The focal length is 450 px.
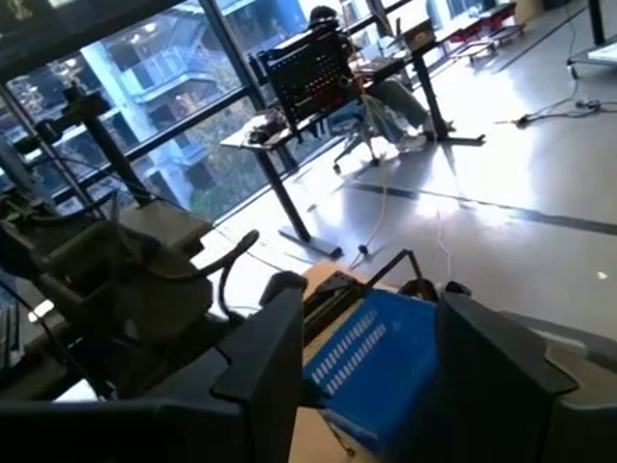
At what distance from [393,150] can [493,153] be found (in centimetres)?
93.2

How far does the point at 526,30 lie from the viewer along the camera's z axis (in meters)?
4.98

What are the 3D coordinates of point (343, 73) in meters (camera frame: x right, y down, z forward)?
(0.203, -0.900, 2.578)

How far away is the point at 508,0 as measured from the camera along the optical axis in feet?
16.38

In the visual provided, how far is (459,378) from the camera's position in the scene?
0.291 feet

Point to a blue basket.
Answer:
(371, 354)

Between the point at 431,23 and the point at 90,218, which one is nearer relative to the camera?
the point at 90,218

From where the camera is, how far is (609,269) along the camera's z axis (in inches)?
68.03

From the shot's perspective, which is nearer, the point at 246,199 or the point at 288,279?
the point at 288,279

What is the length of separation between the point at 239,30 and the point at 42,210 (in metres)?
3.87

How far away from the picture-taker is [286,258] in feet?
9.81

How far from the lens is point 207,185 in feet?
13.30

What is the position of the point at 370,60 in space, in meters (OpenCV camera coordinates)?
(0.414, -1.139, 3.009)

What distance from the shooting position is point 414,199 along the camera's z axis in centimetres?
291.2

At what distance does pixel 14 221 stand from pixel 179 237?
64.2cm

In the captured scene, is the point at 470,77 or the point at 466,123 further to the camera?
the point at 470,77

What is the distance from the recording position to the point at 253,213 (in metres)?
3.91

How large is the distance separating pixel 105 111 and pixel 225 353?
1.41 metres
